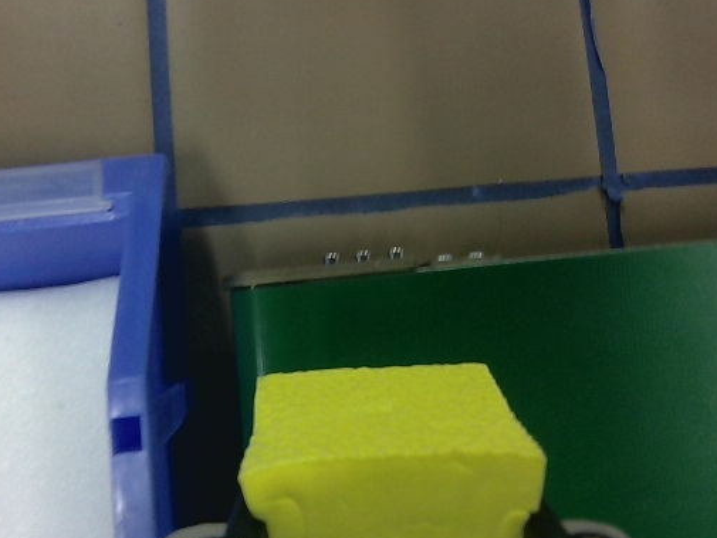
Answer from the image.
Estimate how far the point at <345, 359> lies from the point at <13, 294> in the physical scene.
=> 151 mm
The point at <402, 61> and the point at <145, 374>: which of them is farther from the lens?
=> The point at <402, 61>
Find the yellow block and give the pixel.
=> <392, 473>
